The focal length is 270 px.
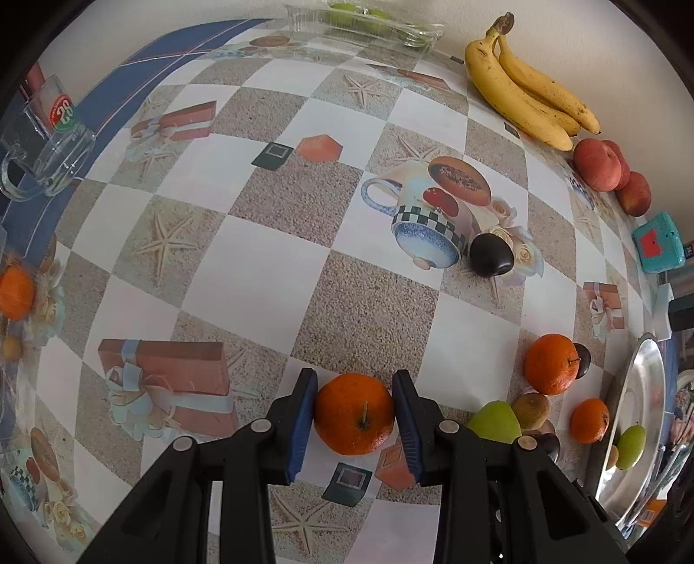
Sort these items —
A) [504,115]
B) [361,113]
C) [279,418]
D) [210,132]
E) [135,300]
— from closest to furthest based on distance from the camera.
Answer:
[279,418] → [135,300] → [210,132] → [361,113] → [504,115]

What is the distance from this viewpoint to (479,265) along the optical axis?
0.143 metres

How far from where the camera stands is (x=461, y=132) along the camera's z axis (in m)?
0.180

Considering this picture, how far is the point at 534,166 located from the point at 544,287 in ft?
0.424

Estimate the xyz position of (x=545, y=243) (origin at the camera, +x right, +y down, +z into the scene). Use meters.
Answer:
(0.157, -0.051, 0.171)

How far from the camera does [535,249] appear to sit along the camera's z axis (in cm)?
16.7

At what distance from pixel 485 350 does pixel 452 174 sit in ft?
0.408

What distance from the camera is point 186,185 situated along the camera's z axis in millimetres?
137

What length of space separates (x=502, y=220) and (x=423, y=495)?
7.48 inches

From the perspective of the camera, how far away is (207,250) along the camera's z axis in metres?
0.131

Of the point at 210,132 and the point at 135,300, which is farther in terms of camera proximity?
the point at 210,132

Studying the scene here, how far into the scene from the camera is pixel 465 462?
59 millimetres

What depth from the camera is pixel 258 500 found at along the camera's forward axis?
0.159 feet

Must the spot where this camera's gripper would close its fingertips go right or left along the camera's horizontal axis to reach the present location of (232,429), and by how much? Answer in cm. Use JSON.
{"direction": "left", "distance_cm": 5.9}

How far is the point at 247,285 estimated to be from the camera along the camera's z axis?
131 mm

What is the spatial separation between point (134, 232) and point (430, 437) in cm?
19.4

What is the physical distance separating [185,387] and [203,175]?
0.427ft

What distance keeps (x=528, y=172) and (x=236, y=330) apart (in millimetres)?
266

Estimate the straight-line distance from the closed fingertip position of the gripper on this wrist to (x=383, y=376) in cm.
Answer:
1.7

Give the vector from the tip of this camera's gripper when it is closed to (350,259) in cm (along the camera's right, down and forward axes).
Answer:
(-0.1, -6.0, 1.2)

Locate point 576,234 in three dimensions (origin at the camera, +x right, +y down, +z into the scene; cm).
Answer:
(21.3, -6.7, 18.0)

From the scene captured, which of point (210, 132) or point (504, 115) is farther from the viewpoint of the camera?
point (504, 115)

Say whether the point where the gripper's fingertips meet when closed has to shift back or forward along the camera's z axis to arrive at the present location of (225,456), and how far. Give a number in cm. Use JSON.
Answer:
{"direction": "back", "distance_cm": 6.4}

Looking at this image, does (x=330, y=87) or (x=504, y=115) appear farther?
(x=504, y=115)

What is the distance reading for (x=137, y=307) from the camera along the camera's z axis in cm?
11.7

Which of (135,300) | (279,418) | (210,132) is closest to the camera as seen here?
(279,418)

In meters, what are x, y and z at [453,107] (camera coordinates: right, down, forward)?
(0.096, -0.188, 0.188)
